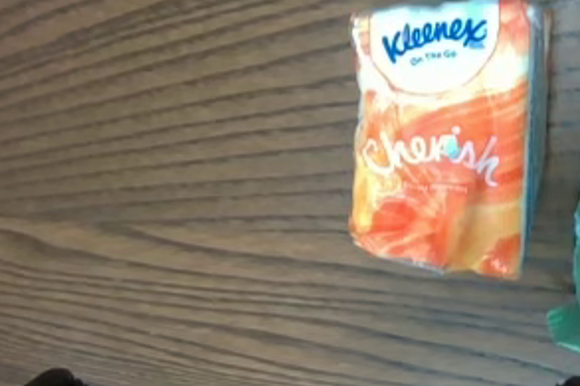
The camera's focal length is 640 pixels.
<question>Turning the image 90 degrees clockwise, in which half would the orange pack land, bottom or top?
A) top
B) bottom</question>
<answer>B</answer>
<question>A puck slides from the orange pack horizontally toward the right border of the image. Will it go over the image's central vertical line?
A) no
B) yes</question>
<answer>A</answer>
